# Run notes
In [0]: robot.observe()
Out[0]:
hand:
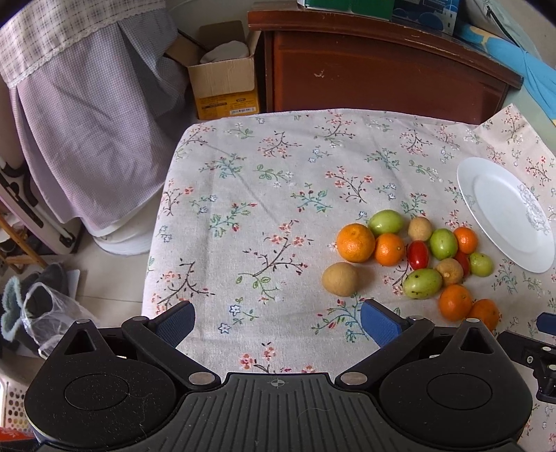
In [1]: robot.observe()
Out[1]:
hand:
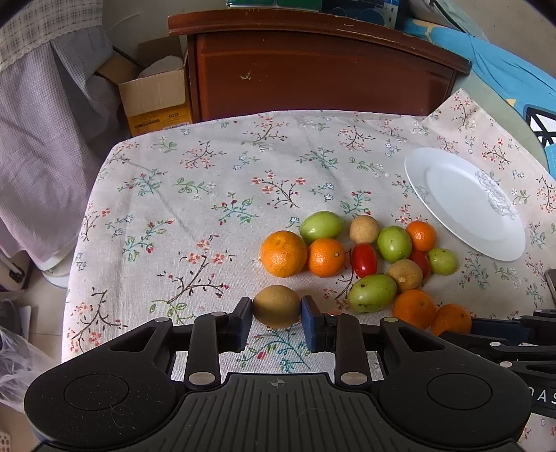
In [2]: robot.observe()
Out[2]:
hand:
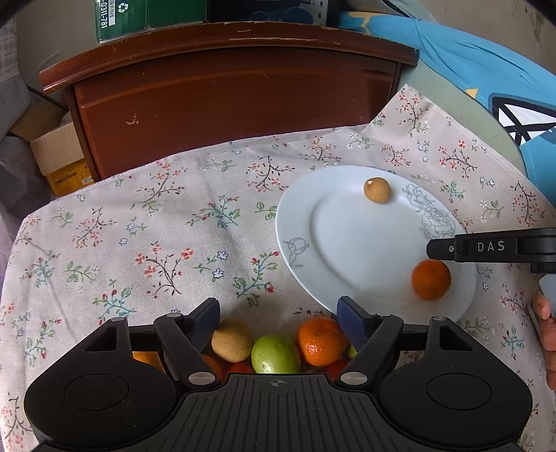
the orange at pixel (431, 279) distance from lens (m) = 0.174
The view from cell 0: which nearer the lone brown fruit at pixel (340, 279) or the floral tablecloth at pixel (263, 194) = lone brown fruit
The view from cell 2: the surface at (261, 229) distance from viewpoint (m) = 0.236
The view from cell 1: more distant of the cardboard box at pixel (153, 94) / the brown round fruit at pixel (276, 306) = cardboard box
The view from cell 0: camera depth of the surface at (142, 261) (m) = 0.608
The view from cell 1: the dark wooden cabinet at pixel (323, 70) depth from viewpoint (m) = 0.307
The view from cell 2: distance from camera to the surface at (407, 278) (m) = 0.202
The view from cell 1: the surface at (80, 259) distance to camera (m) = 0.184
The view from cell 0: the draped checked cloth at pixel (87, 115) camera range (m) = 0.322
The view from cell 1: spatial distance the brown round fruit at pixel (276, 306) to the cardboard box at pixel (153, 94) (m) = 0.442
